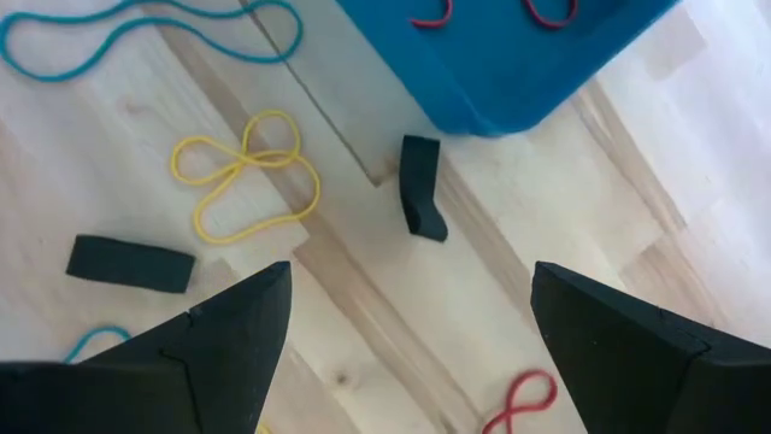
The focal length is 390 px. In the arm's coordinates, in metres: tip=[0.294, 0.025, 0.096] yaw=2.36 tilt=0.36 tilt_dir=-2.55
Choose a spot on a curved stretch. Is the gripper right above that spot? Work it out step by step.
Curved stretch: pixel (84, 19)
Where the gripper would land: (388, 248)
Offset right in the picture ≈ -0.156 m
Offset up in the picture ≈ 0.119 m
Picture right, in the arm's axes = (cos(yaw), sin(yaw)) = (cos(2.36), sin(2.36)) = (-0.710, 0.704)
Picture up, in the arm's axes = (-sin(yaw), cos(yaw)) = (-0.704, -0.710)
Move = offset right × picture right + offset up × picture up = -0.156 × (-0.710, 0.704) + 0.119 × (-0.704, -0.710) = (0.027, -0.194) m
Target = tip + move = (0.294, 0.025) + (0.027, -0.194) = (0.321, -0.169) m
Distance to move = √(0.027² + (-0.194)²) = 0.196 m
Lined up (within 0.02 m)? 0.196 ≥ 0.02, so no
